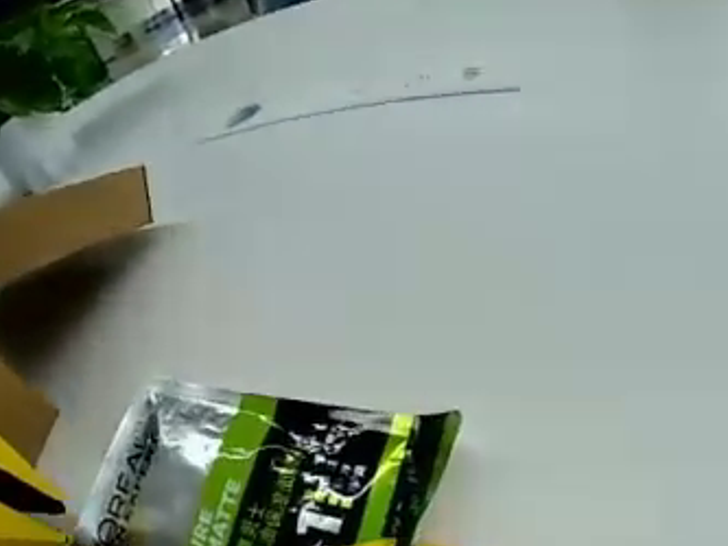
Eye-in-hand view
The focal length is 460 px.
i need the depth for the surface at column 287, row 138 34.0 cm.
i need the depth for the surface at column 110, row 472 16.7 cm.
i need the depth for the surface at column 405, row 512 11.6 cm.
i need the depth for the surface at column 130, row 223 27.2 cm.
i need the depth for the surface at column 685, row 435 11.1 cm.
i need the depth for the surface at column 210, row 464 15.3 cm.
